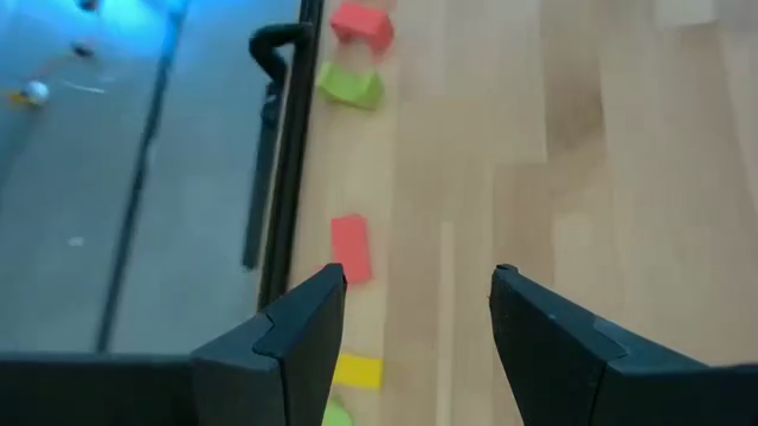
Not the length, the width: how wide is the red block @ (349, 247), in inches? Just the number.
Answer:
1.3
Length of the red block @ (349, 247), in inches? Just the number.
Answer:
2.7
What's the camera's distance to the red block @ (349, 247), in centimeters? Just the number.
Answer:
36.0
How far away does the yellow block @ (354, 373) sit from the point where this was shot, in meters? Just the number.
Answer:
0.326
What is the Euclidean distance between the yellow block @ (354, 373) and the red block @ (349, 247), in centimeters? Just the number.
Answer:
11.0
